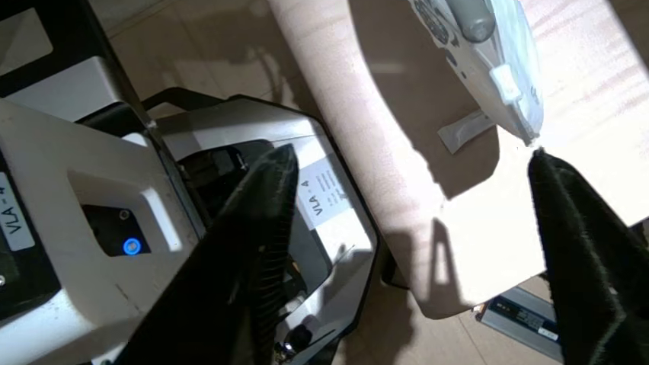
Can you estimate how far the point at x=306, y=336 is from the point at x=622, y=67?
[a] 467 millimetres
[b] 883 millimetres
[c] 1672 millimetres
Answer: a
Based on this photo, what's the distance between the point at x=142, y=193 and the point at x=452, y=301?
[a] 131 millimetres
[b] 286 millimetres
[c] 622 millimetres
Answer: b
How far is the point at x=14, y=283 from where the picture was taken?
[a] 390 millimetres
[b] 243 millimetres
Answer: b
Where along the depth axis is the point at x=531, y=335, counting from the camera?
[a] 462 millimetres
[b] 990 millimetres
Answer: b
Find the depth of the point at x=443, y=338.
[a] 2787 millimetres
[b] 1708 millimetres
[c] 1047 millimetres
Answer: c
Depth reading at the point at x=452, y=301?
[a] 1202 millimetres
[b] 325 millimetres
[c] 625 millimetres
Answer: b
